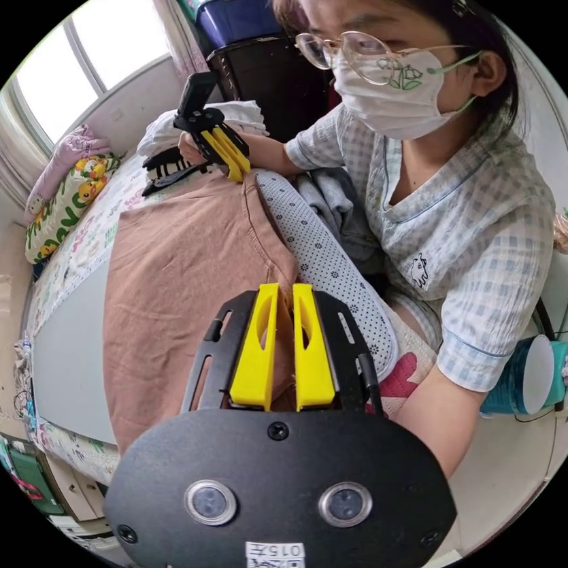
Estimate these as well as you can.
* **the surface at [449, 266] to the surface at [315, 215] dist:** 27.9 centimeters
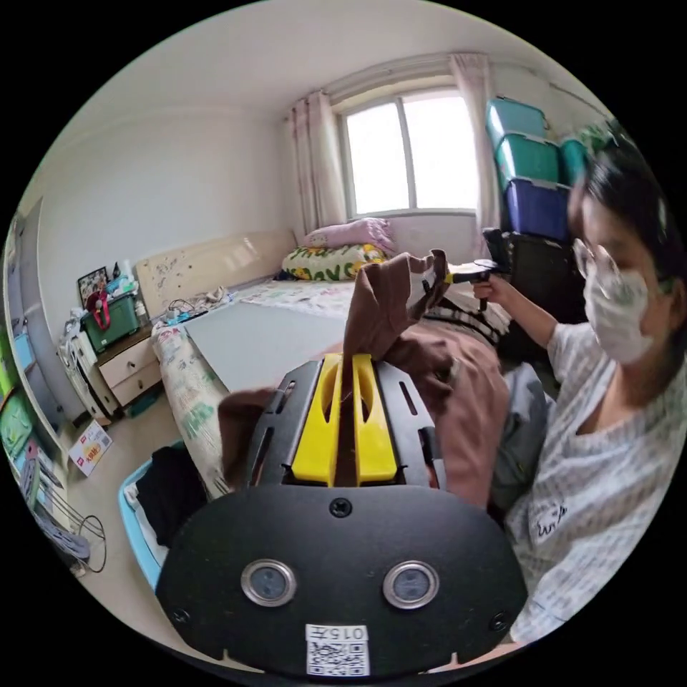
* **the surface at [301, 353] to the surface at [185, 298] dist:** 214.6 centimeters
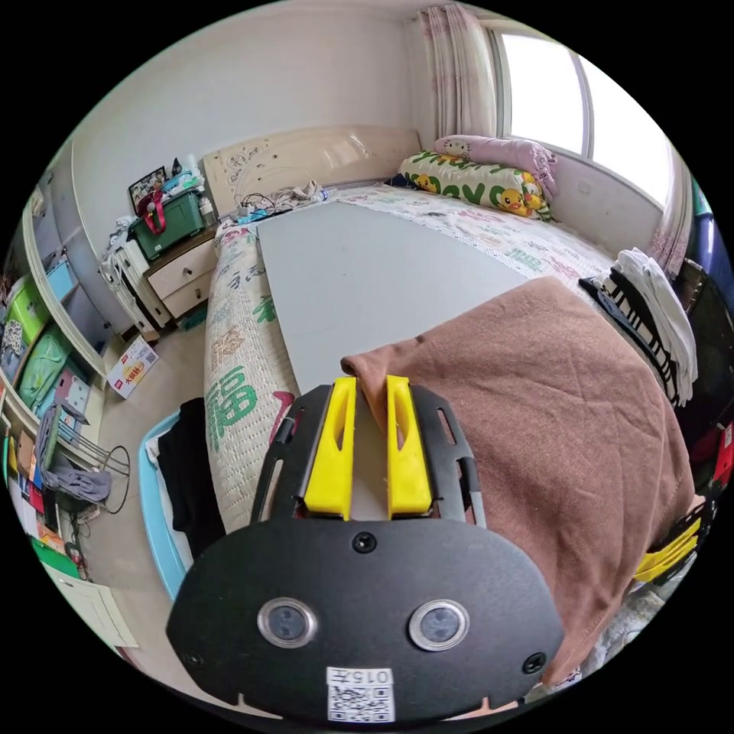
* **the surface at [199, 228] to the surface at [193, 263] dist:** 43.2 centimeters
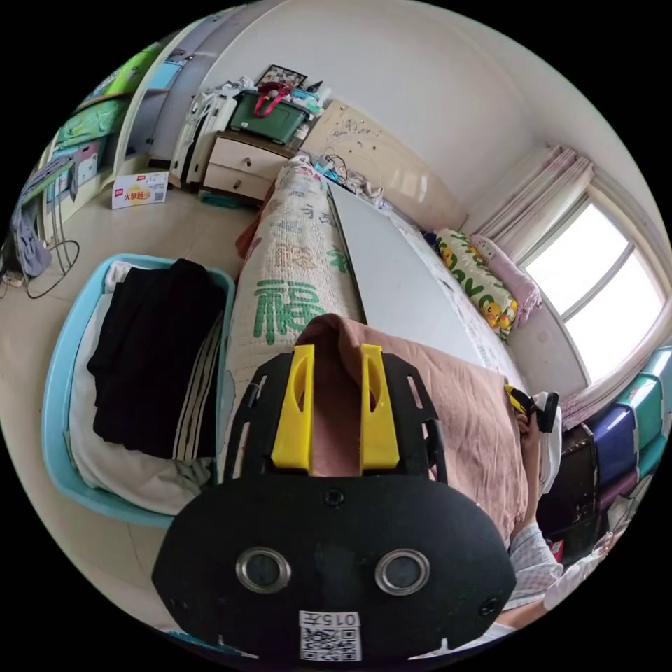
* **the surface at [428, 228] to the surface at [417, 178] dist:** 69.4 centimeters
